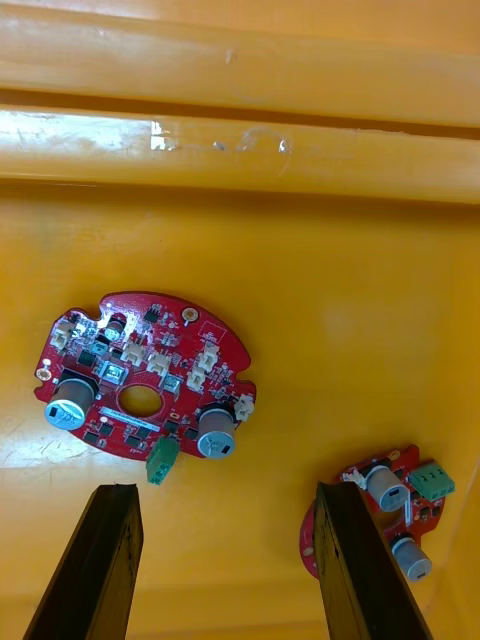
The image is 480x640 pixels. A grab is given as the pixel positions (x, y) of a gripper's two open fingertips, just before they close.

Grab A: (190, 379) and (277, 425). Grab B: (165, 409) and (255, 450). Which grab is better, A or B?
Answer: B

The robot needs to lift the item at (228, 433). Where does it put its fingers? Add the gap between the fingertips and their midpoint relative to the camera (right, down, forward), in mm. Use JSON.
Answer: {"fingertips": [[214, 374], [226, 471]], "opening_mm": 55, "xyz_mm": [-4, 53, 180]}

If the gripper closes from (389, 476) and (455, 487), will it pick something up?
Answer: No

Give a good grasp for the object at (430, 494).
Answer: [[421, 509], [442, 449]]

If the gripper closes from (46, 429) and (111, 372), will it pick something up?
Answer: Yes

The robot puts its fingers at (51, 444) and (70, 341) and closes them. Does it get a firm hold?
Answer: Yes

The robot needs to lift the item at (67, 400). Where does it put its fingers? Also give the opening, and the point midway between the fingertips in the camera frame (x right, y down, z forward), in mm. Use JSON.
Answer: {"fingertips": [[28, 381], [116, 413]], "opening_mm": 38, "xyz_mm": [-67, 37, 167]}

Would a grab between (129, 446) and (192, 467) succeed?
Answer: Yes

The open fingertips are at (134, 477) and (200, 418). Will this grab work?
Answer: No

